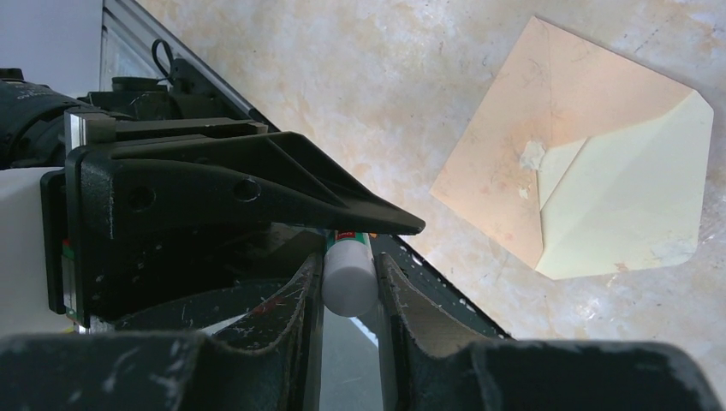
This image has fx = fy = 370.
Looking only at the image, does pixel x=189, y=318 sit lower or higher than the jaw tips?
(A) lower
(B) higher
A

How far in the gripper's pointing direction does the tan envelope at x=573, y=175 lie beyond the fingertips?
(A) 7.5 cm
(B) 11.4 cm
B

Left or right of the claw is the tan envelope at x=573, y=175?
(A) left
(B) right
B

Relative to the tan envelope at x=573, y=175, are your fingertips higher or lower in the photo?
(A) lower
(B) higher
A

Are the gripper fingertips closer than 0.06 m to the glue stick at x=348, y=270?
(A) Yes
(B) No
A

